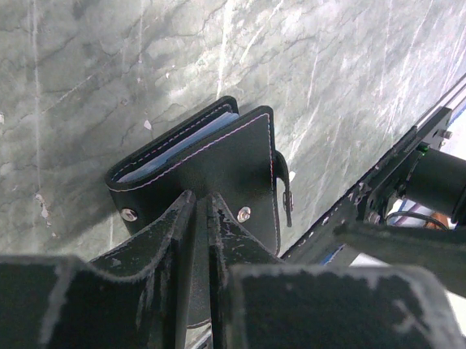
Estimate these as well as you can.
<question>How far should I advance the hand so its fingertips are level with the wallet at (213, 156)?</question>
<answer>The forward distance from the fingertips along the gripper's pointing direction to the wallet at (213, 156) is 0.5 inches.</answer>
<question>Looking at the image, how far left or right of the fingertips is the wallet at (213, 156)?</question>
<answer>The sideways correction needed to align the end effector with the wallet at (213, 156) is 0.2 inches to the right.</answer>
